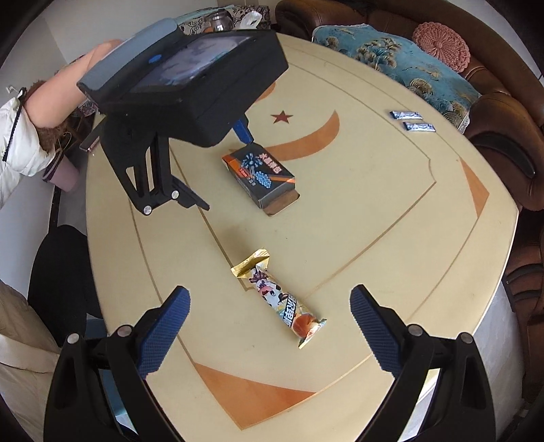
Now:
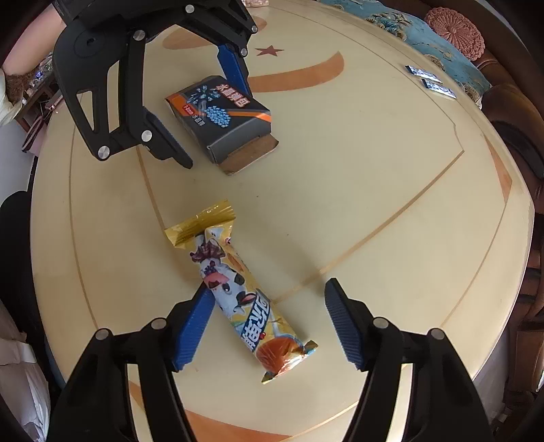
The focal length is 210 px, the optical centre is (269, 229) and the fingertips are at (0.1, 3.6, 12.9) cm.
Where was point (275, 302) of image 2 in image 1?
[300, 299]
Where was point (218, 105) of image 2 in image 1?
[262, 171]
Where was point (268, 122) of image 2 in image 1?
[294, 183]
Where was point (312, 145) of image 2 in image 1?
[320, 197]
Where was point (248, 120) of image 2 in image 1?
[282, 183]
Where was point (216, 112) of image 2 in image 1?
[262, 176]
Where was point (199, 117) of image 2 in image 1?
[251, 179]
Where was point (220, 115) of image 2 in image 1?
[264, 179]
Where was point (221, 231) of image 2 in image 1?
[263, 264]
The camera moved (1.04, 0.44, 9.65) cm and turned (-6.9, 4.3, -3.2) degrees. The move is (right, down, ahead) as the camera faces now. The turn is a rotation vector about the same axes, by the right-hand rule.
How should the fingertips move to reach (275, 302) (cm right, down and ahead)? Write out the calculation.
Match in image 1: (300, 299)
Lens distortion: small
Corrected for the turn = (300, 299) rotated by (6.9, -4.3, 3.2) degrees = (280, 273)
Disparity in y = 273 - 302 = -29 px
Pixels from centre = 273 - 229 = 44 px
Depth = (focal length * move down - pixels from centre * move ahead) / disparity = (210 * 0.44 - 44 * 9.65) / (-29) = (92.4 - 424.6) / (-29) = -332.2 / (-29) = 11.5 cm
Right of the camera ≈ 0.3 cm
Down from the camera ≈ 4.2 cm
Offset = (right, down, depth) - fingertips = (0.3, 4.2, 11.5) - (0.1, 3.6, 12.9) = (0.2, 0.6, -1.4) cm
Between the fingers? yes
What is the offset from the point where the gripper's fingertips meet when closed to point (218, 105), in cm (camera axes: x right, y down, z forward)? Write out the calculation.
Match in image 1: (262, 171)
Lens distortion: too large to triangulate
Estimated depth ≈ 13.0 cm
Right of the camera ≈ -3.7 cm
Down from the camera ≈ -9.0 cm
Offset = (right, down, depth) - fingertips = (-3.7, -9.0, 13.0) - (0.1, 3.6, 12.9) = (-3.8, -12.6, 0.1) cm
Between the fingers? no
